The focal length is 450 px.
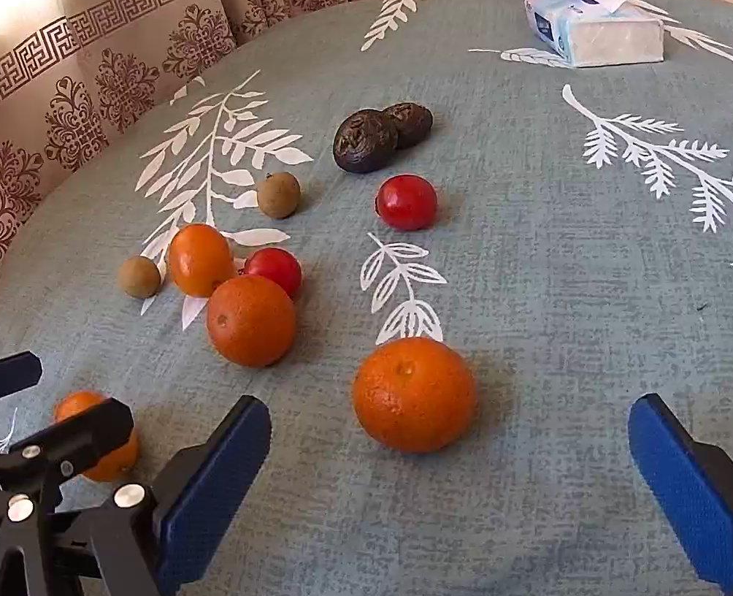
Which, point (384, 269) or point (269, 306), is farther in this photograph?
point (384, 269)

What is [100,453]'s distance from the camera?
133 millimetres

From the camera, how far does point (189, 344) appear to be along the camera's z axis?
0.699 feet

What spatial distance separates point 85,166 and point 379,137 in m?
0.365

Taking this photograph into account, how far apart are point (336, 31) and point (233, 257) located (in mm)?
407

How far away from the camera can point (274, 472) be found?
15.4 centimetres

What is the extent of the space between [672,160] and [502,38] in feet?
0.851

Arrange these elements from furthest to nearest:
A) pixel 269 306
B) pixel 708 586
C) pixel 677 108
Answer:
pixel 677 108, pixel 269 306, pixel 708 586

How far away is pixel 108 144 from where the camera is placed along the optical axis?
19.03 inches

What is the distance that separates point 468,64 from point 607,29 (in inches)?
4.98

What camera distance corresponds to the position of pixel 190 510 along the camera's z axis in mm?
75

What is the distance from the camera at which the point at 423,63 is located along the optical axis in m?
0.370

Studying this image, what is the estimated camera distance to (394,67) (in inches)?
14.89

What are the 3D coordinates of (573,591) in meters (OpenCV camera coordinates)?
(0.054, 0.084, 0.097)

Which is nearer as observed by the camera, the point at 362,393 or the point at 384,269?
the point at 362,393

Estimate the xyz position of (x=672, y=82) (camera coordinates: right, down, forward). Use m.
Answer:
(0.231, -0.169, 0.259)

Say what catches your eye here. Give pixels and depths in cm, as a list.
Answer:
- round orange (415, 394): 13.1 cm

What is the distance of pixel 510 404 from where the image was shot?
5.83 inches
